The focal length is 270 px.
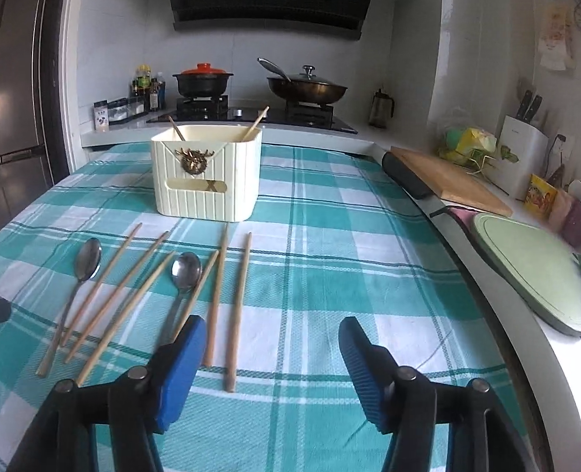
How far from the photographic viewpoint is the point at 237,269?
12.40 inches

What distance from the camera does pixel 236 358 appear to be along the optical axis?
0.214 meters

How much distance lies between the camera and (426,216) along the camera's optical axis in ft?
1.662

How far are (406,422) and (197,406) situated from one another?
178mm

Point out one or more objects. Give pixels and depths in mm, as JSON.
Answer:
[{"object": "lidded wok", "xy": [307, 87], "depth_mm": 859}, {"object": "orange lid", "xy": [204, 70], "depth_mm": 869}, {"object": "large spoon", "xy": [87, 259], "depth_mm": 266}, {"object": "chopsticks", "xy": [239, 300], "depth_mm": 272}, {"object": "small spoon", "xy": [186, 272], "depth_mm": 279}, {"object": "wooden cutting board", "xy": [450, 183], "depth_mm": 481}]

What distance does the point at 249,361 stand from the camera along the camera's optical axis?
0.215m

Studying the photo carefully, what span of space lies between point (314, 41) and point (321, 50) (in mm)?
58

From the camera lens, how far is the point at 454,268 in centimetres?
36.6

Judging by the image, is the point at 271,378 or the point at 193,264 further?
the point at 193,264

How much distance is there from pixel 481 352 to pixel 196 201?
1.440ft

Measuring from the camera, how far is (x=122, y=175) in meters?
0.535

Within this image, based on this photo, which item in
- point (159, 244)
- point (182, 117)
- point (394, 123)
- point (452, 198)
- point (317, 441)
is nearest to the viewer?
point (317, 441)

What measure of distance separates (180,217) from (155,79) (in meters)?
1.085

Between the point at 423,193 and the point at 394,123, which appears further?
the point at 394,123

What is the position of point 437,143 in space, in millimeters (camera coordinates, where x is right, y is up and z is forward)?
(555, 350, 851)

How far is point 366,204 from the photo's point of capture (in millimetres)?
512

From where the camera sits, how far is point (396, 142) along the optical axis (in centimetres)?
86.7

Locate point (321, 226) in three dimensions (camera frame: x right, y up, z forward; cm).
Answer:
(4.9, 1.5, 42.3)
